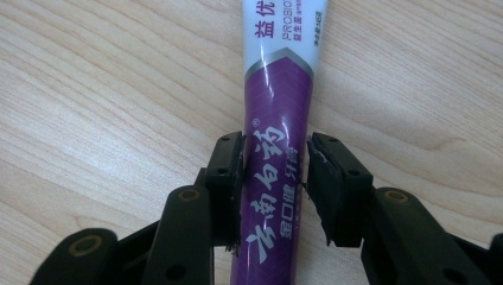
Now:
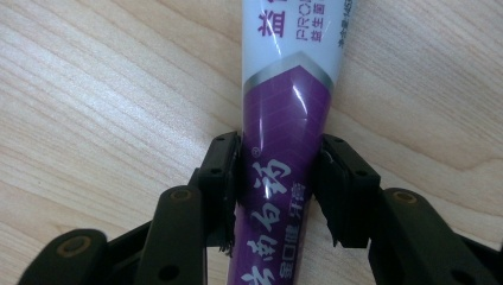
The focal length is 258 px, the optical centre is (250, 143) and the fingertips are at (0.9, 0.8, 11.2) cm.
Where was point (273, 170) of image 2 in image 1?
[270, 136]
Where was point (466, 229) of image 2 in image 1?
[446, 206]
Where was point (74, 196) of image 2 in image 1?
[95, 187]
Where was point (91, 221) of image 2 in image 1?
[108, 211]
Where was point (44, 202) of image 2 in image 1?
[67, 193]
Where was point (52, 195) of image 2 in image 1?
[75, 186]
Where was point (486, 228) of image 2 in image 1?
[463, 204]
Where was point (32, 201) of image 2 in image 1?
[57, 192]
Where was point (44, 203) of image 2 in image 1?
[67, 194]
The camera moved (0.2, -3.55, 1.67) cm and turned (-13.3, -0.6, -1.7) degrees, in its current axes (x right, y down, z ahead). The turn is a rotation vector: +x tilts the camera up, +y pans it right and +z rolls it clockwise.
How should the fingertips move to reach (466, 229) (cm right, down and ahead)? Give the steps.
In image 1: (446, 206)
Lens distortion: small
Without the rotation = (446, 206) rotated by (13.3, 0.6, 1.7) degrees = (443, 151)
Shift in y = 151 - 229 = -78 px
Pixels from centre = 151 - 143 = 8 px
Depth = (focal length * move down - pixels from centre * move ahead) / shift = (258 * (-3.55) - 8 * 1.67) / (-78) = (-915.9 - 13.36) / (-78) = -929.26 / (-78) = 11.9 cm
Right of the camera = (x - centre x) * depth / focal length = (466 - 250) * 11.9 / 258 = 10.0 cm
Down from the camera = (y - centre y) * depth / focal length = (229 - 143) * 11.9 / 258 = 4.0 cm
From the fingertips = (right, down, depth) - fingertips = (10.0, 4.0, 11.9) - (0.9, 0.8, 11.2) = (9.1, 3.2, 0.7) cm
Would the fingertips close on that exact spot? no
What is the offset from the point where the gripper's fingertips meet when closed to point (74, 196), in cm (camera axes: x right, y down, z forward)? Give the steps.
In image 1: (95, 187)
Lens distortion: small
Without the rotation = (95, 187) rotated by (13.3, 0.6, 1.7) degrees = (100, 122)
Shift in y = 122 - 196 = -74 px
Pixels from centre = 122 - 143 = -21 px
Depth = (focal length * move down - pixels from centre * move ahead) / shift = (258 * (-3.55) - (-21) * 1.67) / (-74) = (-915.9 - (-35.07)) / (-74) = -880.83 / (-74) = 11.9 cm
Right of the camera = (x - centre x) * depth / focal length = (74 - 250) * 11.9 / 258 = -8.1 cm
Down from the camera = (y - centre y) * depth / focal length = (196 - 143) * 11.9 / 258 = 2.4 cm
From the fingertips = (right, down, depth) - fingertips = (-8.1, 2.4, 11.9) - (0.9, 0.8, 11.2) = (-9.0, 1.6, 0.7) cm
Would the fingertips close on that exact spot? no
